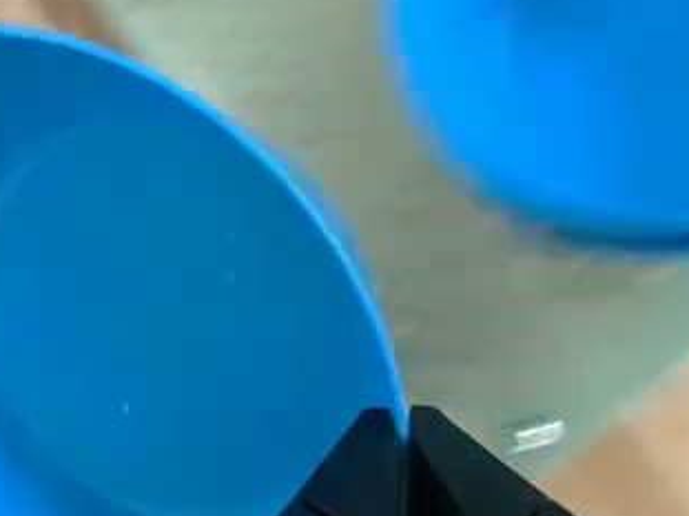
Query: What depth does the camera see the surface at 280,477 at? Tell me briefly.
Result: I'd say 13.7 centimetres.
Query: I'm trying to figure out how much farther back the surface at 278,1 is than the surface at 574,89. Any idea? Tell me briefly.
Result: The gap is 19.5 centimetres.
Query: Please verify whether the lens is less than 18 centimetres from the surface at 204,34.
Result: Nope
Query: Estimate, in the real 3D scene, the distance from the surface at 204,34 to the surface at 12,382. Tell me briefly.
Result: About 29.2 centimetres apart.
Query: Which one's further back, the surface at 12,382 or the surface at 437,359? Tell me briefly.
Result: the surface at 437,359
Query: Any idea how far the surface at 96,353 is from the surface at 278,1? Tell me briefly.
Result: ~29.5 centimetres
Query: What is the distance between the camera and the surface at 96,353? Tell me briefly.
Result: About 14.6 centimetres from the camera.
